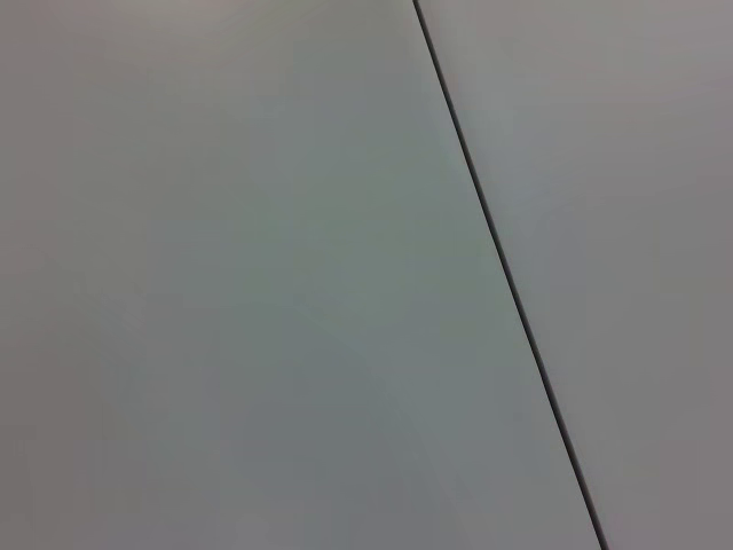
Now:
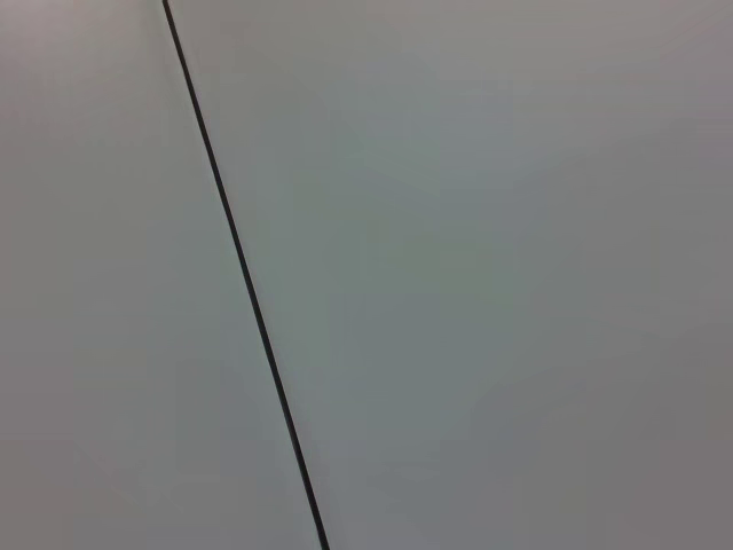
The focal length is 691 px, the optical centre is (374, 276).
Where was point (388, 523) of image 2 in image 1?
[612, 379]
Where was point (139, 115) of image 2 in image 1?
[371, 21]
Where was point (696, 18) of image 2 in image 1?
out of view
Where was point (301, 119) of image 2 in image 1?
[521, 24]
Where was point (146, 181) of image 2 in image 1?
[380, 79]
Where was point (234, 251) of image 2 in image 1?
[459, 143]
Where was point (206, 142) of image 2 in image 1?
[430, 46]
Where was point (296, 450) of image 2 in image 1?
[522, 315]
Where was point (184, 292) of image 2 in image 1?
[419, 176]
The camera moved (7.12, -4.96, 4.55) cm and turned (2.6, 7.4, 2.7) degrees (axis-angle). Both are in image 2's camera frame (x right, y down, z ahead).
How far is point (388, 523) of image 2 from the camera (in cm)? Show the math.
Match in image 1: (612, 379)
Lens distortion: small
With the camera's turn undone = (612, 379) rotated by (-2.6, -7.4, -2.7) degrees = (522, 398)
Shift in x = 522 - 388 = 134 px
Pixels from centre = 522 - 374 = 148 px
Depth = (focal length * move right - pixels from centre * move ahead) / shift = (691 * 7.12 - 148 * 4.55) / 134 = (4919.92 - 673.4) / 134 = 4246.52 / 134 = 31.7 cm
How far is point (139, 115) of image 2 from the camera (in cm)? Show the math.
Match in image 1: (371, 21)
Lens distortion: small
With the camera's turn undone = (371, 21) rotated by (-2.6, -7.4, -2.7) degrees = (271, 56)
Shift in x = 271 - 139 = 132 px
Pixels from centre = 271 - 374 = -103 px
Depth = (focal length * move right - pixels from centre * move ahead) / shift = (691 * 7.12 - (-103) * 4.55) / 132 = (4919.92 - (-468.65)) / 132 = 5388.57 / 132 = 40.8 cm
